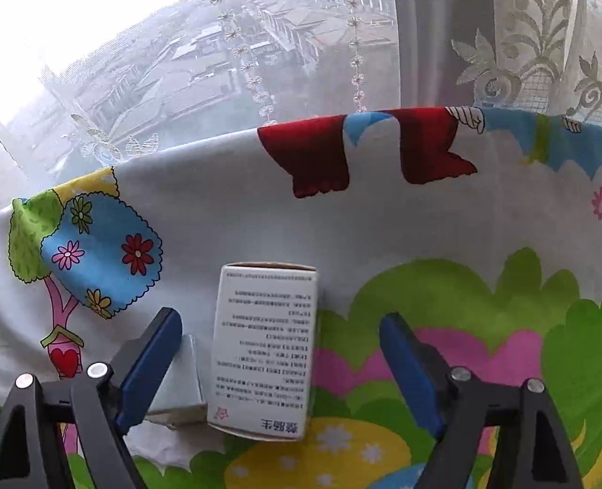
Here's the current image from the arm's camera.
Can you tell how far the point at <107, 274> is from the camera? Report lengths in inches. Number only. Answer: 5.8
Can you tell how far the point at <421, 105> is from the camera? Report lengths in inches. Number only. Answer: 5.2
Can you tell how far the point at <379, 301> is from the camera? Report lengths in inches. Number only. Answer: 5.5
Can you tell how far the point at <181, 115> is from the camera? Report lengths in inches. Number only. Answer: 5.6
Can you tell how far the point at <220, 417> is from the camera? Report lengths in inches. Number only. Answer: 3.7
